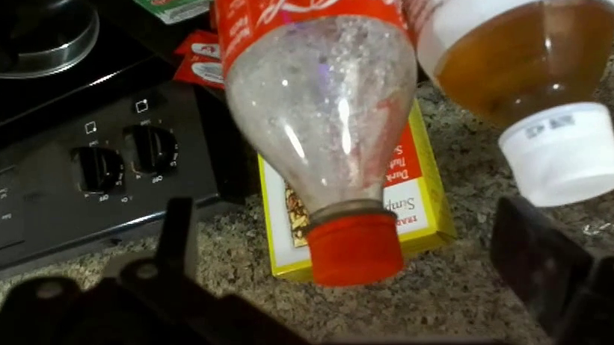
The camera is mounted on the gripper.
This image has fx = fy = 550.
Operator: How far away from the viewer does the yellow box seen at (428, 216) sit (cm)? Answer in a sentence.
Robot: From the lens, the yellow box seen at (428, 216) is about 39.3 cm away.
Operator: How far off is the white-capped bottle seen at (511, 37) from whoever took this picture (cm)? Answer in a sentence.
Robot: The white-capped bottle seen at (511, 37) appears at a camera distance of 17.9 cm.
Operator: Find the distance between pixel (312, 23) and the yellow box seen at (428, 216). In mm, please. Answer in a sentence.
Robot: The estimated distance from the yellow box seen at (428, 216) to pixel (312, 23) is 240 mm.
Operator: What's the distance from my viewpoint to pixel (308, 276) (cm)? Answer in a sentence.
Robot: Seen from the camera, pixel (308, 276) lies at a depth of 46.3 cm.
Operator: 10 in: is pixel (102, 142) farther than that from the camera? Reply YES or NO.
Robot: YES
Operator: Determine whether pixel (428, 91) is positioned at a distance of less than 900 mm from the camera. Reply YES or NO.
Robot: YES
